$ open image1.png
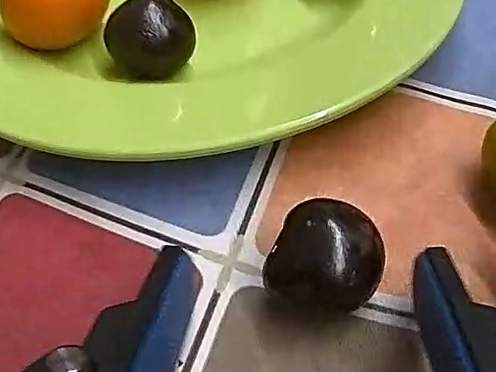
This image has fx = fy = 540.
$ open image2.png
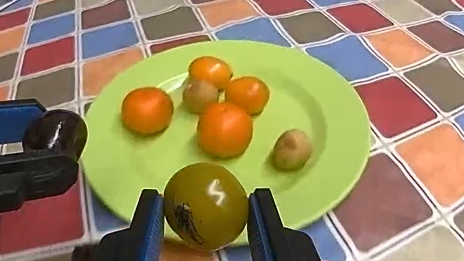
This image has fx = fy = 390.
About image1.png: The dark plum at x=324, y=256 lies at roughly 11.5 centimeters from the camera.
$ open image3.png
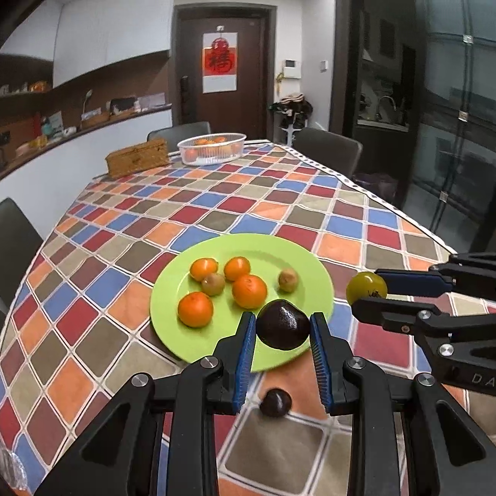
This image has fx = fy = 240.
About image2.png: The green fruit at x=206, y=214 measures 2.6 centimeters across.
